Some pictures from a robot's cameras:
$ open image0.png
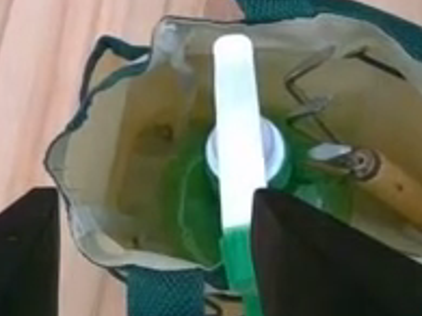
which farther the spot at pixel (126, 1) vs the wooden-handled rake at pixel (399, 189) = spot at pixel (126, 1)
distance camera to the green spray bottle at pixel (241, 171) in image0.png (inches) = 8.2
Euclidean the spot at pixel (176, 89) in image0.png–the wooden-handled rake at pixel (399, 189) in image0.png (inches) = 3.5
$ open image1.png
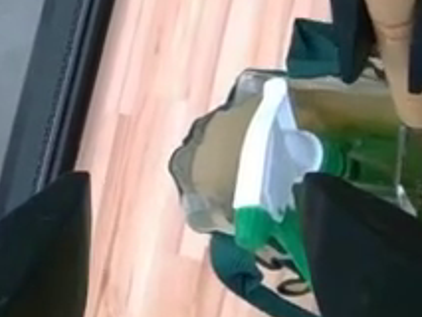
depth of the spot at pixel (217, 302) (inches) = 19.4
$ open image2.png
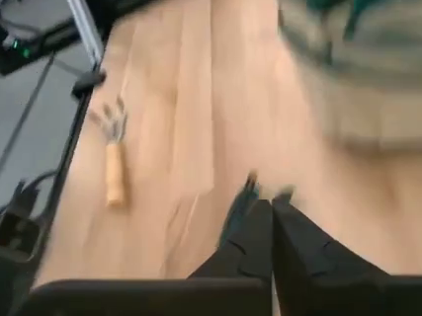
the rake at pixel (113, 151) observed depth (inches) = 14.1
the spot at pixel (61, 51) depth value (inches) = 25.3
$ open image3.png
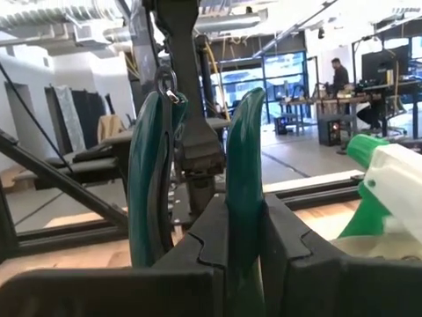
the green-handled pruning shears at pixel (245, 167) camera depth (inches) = 3.9
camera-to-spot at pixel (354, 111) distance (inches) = 162.6
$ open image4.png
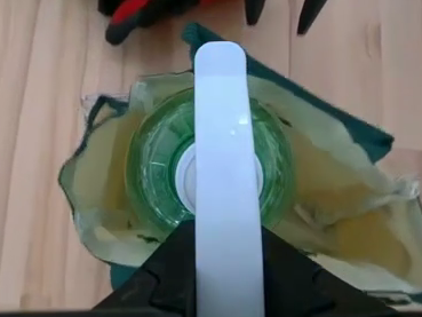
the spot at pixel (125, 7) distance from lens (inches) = 13.1
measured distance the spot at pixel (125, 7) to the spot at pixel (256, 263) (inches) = 12.2
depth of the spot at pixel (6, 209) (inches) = 12.6
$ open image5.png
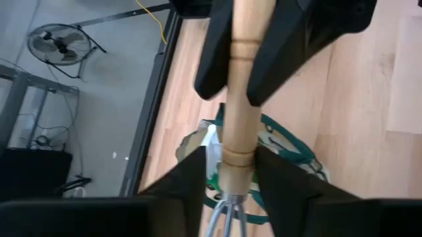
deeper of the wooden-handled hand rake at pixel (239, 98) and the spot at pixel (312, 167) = spot at pixel (312, 167)
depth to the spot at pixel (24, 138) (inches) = 86.0
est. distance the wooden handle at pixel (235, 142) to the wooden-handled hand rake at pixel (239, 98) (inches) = 0.8
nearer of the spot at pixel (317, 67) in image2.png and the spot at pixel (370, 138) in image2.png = spot at pixel (317, 67) in image2.png
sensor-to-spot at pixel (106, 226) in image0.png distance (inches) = 9.8
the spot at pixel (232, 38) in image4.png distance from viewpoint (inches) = 14.7
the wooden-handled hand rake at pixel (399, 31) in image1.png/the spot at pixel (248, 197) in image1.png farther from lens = spot at pixel (248, 197) in image1.png
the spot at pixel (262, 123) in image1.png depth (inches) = 12.0
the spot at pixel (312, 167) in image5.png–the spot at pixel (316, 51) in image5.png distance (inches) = 7.3
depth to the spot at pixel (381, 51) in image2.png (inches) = 5.9
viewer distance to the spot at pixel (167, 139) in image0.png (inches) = 10.8
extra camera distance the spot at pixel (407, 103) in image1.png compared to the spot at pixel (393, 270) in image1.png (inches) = 6.2
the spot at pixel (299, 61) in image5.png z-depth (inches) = 3.5
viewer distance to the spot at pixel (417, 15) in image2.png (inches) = 5.0
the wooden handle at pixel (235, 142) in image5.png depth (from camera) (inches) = 3.8
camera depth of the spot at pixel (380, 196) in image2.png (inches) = 8.4
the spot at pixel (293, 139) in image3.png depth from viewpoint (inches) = 209.7
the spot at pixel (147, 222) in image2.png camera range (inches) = 11.7
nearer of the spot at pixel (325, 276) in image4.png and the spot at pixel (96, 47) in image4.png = spot at pixel (325, 276) in image4.png
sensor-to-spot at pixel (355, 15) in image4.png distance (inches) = 15.4
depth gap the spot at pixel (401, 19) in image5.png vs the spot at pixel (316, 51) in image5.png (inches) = 9.7
